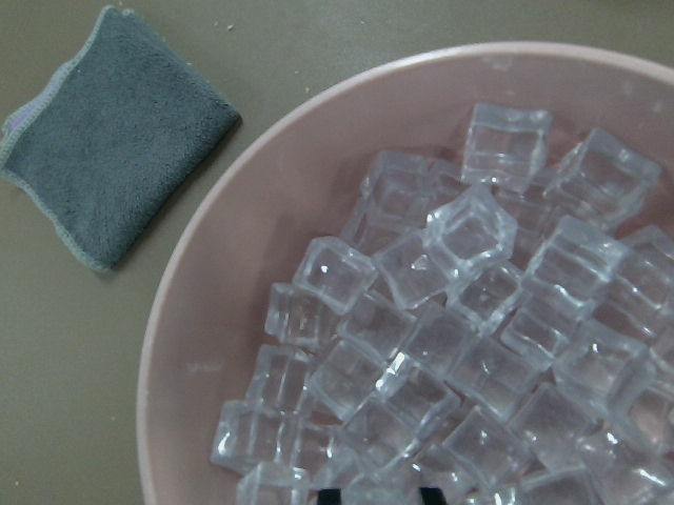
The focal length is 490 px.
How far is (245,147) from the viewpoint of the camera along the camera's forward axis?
0.882 ft

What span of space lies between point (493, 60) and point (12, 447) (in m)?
0.32

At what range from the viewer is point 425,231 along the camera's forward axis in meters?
0.17

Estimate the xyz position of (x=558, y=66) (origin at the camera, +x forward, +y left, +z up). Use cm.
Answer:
(15.0, -6.8, 5.7)

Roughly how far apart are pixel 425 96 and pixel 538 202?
0.05m

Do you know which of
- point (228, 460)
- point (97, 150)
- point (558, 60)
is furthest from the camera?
point (97, 150)

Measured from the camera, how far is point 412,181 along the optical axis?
0.604ft

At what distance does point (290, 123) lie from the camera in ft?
0.49

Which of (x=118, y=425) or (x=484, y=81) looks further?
(x=118, y=425)

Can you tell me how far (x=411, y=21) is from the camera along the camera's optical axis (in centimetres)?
25.2

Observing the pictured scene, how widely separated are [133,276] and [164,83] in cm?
11.2

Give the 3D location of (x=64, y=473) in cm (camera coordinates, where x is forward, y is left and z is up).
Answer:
(26.7, 15.1, -12.3)

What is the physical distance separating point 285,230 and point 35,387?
0.21 m

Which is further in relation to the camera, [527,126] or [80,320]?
[80,320]

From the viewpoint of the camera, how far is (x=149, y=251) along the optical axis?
0.906ft

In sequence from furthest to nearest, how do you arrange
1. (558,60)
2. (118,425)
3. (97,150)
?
(97,150)
(118,425)
(558,60)

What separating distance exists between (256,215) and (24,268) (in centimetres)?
21.6

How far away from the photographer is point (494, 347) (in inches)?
6.47

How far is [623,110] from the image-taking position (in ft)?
0.50

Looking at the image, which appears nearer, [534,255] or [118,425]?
[534,255]

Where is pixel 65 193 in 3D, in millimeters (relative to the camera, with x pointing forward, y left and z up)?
(289, 162, 34)

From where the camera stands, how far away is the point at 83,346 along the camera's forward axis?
0.28 meters
